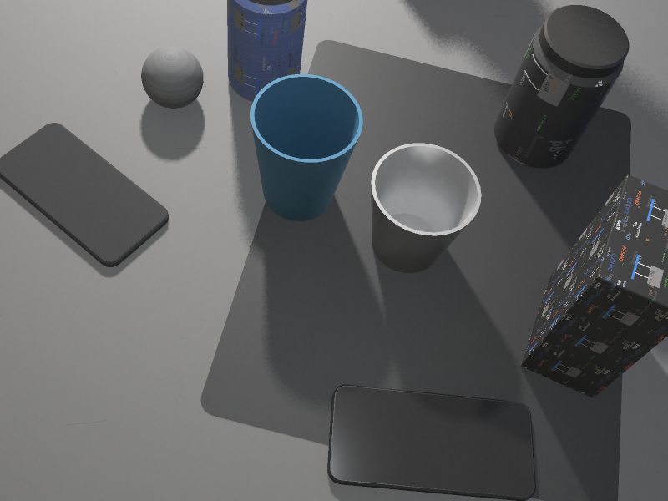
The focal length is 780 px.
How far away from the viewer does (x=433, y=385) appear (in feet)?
2.058

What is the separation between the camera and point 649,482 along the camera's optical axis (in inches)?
23.91

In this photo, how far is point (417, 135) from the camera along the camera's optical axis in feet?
2.474

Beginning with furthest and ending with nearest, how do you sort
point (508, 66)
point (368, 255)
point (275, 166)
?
point (508, 66) > point (368, 255) > point (275, 166)

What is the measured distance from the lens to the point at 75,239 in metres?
0.650

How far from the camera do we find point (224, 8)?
811 millimetres

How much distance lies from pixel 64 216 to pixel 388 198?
27.8 centimetres

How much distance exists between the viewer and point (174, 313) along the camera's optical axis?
63.4cm

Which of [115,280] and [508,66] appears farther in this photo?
[508,66]

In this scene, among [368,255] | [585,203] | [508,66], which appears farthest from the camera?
[508,66]

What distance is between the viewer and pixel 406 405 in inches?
23.92

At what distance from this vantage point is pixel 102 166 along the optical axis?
68.7 cm

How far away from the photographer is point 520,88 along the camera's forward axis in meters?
0.690

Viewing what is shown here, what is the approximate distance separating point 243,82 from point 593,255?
0.361 meters

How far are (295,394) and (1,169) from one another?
0.324 m

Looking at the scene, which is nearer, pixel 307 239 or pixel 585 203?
pixel 307 239

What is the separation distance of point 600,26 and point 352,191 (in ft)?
0.835

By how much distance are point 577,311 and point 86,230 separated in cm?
40.0

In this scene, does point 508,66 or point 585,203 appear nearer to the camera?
point 585,203

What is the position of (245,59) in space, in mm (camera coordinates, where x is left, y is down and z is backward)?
(80, -173, -701)

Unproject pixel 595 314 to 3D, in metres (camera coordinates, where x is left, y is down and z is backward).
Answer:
(-0.182, 0.045, -0.540)

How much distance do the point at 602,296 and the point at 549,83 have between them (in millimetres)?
218

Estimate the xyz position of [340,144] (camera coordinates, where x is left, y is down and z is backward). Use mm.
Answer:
(-5, -91, -667)
